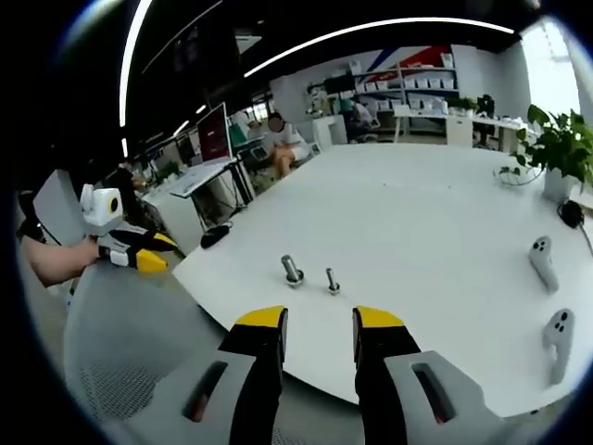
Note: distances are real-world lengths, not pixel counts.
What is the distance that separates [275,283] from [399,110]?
315.9 cm

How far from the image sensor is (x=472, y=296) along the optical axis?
9.00 inches

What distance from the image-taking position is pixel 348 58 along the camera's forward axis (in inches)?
173.41

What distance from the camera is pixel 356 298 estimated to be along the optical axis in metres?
0.309

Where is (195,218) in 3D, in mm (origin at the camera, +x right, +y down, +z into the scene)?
(-1327, -53, 1987)

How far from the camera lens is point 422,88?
3.838 m

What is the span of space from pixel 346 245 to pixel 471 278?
10.92 inches

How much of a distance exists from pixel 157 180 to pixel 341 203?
3.731 m

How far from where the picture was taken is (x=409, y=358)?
5.3 cm

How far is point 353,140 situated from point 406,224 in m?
4.513

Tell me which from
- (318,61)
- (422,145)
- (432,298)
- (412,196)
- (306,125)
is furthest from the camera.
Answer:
(318,61)

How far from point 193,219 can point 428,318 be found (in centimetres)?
231.8

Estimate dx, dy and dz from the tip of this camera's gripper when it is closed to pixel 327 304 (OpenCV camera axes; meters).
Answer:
(0.017, 0.083, 0.185)

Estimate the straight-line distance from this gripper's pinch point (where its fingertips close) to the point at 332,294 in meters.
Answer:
0.215

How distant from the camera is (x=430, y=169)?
2.137ft

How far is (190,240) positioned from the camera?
6.486ft

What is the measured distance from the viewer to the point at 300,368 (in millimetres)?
225

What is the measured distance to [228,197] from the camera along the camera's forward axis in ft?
7.422

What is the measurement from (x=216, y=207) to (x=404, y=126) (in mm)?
4856

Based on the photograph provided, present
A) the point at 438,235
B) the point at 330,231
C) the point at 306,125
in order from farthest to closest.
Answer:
1. the point at 306,125
2. the point at 330,231
3. the point at 438,235

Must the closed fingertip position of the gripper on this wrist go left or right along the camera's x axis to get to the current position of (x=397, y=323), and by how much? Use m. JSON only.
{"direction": "right", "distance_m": 0.031}

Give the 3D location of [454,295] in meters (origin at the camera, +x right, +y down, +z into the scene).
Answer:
(0.239, 0.121, 0.246)

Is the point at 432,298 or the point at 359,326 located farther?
the point at 432,298

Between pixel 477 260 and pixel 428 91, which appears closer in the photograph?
pixel 477 260

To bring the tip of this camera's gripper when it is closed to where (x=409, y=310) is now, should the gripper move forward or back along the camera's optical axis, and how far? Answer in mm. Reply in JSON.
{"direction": "forward", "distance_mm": 131}

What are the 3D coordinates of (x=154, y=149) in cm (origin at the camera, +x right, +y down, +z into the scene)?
(-422.3, -197.4, 374.3)

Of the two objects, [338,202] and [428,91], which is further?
[428,91]
